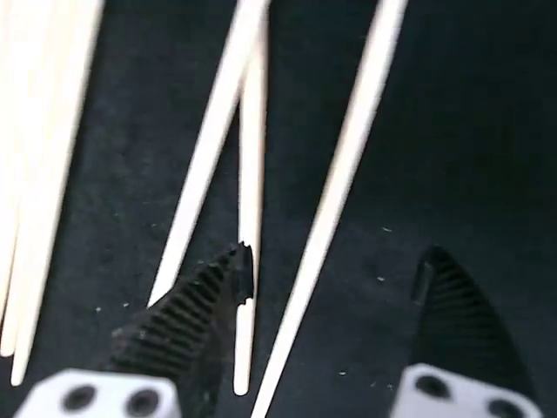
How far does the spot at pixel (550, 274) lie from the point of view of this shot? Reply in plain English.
The depth is 14.4 cm.
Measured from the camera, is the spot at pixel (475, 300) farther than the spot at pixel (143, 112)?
Nope.
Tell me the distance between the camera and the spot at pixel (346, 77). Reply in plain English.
The camera is 11.6 cm from the spot at pixel (346, 77).
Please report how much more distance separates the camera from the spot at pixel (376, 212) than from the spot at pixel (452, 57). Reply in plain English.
It's 2.1 cm farther away.
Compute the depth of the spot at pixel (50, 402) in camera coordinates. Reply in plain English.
Somewhere near 7.1 cm.
